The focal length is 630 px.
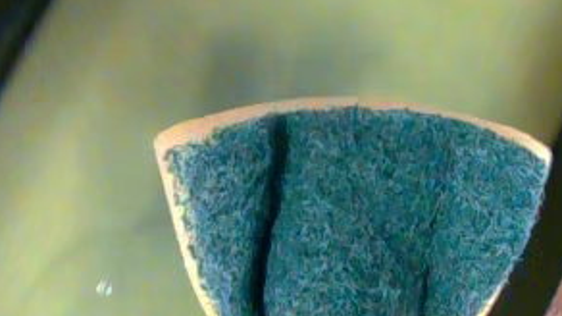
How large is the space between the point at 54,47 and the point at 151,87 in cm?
3.3

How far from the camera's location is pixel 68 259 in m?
0.212

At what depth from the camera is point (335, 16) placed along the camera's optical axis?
22.1 cm

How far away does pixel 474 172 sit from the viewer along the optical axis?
0.093 meters

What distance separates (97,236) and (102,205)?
0.010 meters

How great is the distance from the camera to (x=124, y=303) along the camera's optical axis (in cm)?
21.1

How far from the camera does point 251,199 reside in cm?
9.4

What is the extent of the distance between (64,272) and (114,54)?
7.3cm

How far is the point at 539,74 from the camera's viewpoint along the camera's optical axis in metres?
0.221

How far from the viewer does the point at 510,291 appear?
19.7 centimetres

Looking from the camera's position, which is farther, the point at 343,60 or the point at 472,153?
the point at 343,60

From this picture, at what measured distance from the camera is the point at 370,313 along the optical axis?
0.086 m

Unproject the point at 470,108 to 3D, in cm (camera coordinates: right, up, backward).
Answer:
(6.8, 1.8, -21.9)

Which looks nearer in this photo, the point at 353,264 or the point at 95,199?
the point at 353,264

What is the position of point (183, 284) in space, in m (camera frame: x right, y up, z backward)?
(-0.032, -0.042, -0.212)

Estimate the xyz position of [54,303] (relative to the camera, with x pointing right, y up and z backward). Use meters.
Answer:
(-0.073, -0.048, -0.210)

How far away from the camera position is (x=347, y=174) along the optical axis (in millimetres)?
93

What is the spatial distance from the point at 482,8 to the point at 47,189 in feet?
0.530

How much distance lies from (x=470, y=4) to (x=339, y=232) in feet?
0.526

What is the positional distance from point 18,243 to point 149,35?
80 mm

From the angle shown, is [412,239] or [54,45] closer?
[412,239]
